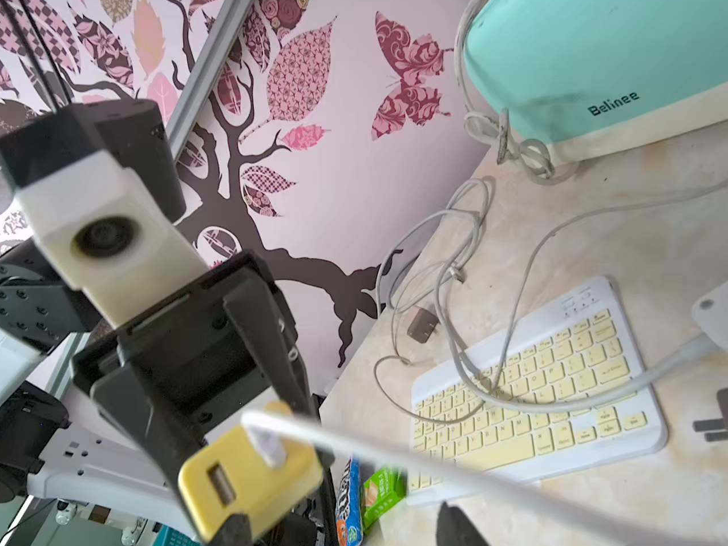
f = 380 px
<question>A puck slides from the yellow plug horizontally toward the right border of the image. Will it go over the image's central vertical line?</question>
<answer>yes</answer>
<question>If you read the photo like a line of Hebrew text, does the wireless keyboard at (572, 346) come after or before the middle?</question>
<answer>before</answer>
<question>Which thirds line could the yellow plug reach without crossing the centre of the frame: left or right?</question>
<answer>left</answer>
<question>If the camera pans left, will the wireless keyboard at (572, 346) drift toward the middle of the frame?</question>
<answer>no</answer>
